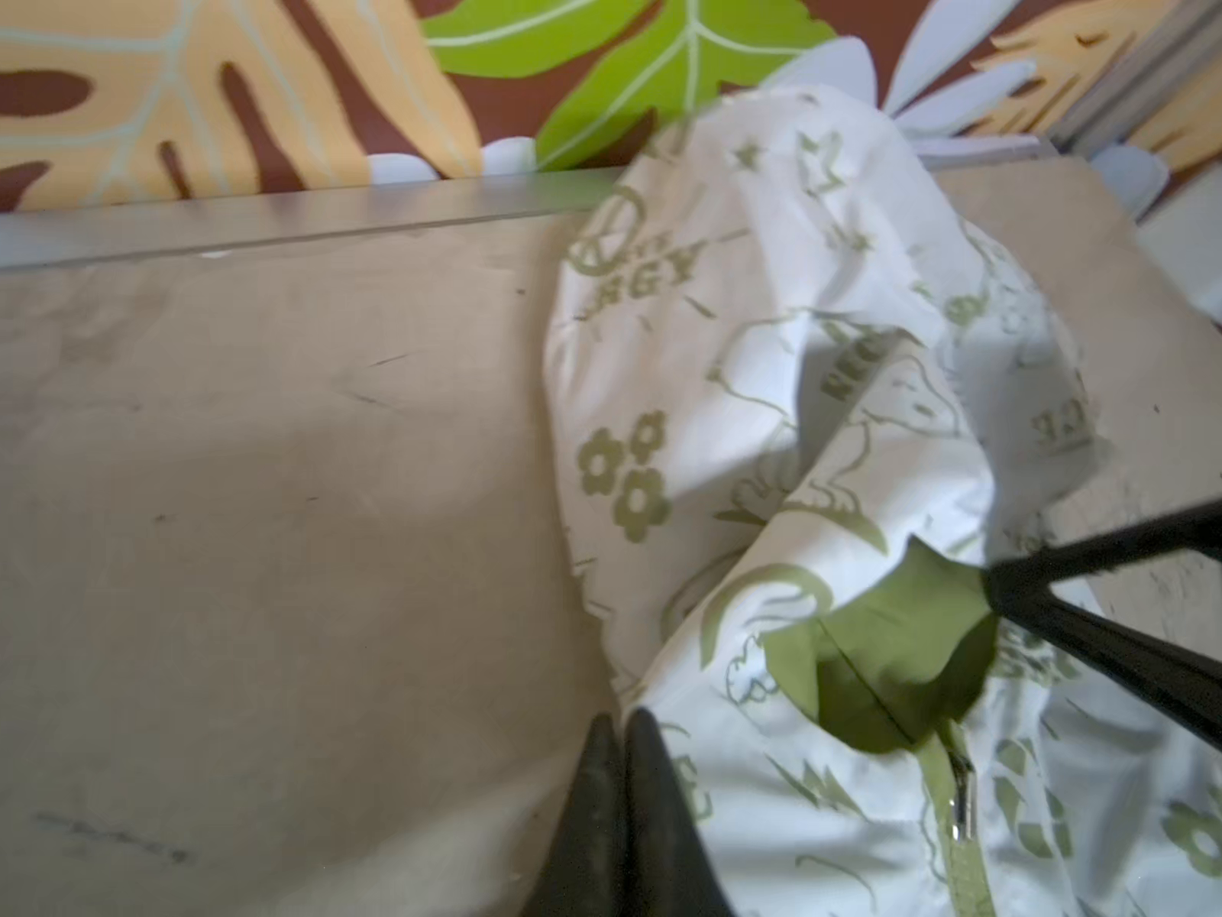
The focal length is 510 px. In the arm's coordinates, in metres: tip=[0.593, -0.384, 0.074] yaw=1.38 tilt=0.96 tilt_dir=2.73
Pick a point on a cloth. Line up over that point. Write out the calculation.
Cloth: pixel (901, 766)
Going straight down, the gripper lands at: (566, 737)
Offset right in the picture ~ 0.084 m
Offset up in the picture ~ -0.006 m
Picture right, in the arm's axes = (cos(yaw), sin(yaw)) = (cos(1.38), sin(1.38)) = (0.190, 0.982)
Picture up, in the arm's axes = (-sin(yaw), cos(yaw)) = (-0.982, 0.190)
Move = offset right * picture right + offset up * picture up = 0.084 * (0.190, 0.982) + (-0.006) * (-0.982, 0.190) = (0.022, 0.081) m
New position = tip + move = (0.593, -0.384) + (0.022, 0.081) = (0.615, -0.303) m
Length of the move = sqrt(0.022**2 + 0.081**2) = 0.084 m
Lined up to begin with (within 0.02 m)? 0.084 >= 0.02, so no
